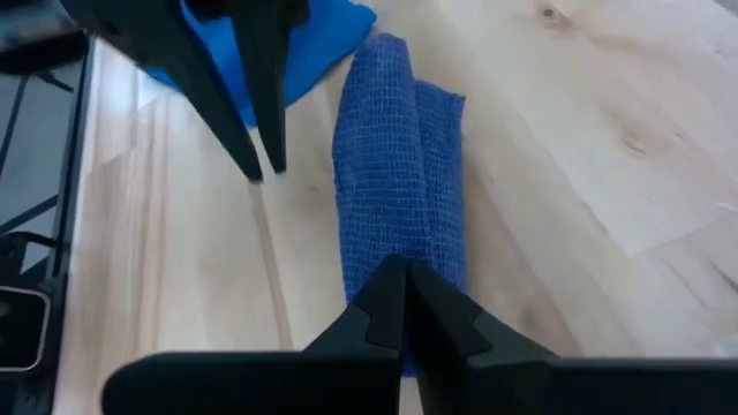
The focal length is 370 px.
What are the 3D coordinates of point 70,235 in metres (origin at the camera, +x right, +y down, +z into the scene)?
(-0.198, 0.018, 0.243)

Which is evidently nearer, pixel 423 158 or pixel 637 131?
pixel 423 158

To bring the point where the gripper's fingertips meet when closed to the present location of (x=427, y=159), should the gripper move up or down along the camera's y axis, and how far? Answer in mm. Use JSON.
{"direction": "up", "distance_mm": 35}

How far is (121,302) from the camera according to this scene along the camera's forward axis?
203 mm

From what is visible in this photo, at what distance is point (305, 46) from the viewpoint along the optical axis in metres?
0.230

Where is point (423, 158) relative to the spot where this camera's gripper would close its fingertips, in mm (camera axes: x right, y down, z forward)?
(7, -35, 15)

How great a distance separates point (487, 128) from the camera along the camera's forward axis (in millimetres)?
169

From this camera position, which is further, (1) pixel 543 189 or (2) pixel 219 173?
(2) pixel 219 173

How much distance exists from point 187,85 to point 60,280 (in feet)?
0.583

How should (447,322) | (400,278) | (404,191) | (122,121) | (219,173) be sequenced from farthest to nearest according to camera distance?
1. (122,121)
2. (219,173)
3. (404,191)
4. (400,278)
5. (447,322)

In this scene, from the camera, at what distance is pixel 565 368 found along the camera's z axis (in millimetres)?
36

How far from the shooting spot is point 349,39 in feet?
0.726

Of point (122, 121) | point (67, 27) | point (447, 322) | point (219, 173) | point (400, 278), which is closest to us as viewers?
point (447, 322)

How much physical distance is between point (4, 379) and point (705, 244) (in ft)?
0.999

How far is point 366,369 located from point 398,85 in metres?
0.105

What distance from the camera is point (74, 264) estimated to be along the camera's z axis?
0.230 metres

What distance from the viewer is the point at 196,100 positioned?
0.133 m

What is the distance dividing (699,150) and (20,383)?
0.328m

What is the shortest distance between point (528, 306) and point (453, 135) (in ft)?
0.222

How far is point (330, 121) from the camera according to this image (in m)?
0.204

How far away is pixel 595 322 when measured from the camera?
0.409 feet

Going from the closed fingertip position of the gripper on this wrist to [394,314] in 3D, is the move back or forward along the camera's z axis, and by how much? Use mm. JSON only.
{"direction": "back", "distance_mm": 38}

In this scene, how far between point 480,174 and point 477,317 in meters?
0.101

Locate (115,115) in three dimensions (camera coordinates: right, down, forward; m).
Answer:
(-0.197, -0.071, 0.284)

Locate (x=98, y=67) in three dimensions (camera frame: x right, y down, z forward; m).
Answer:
(-0.242, -0.125, 0.328)

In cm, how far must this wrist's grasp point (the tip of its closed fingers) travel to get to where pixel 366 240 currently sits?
1.7
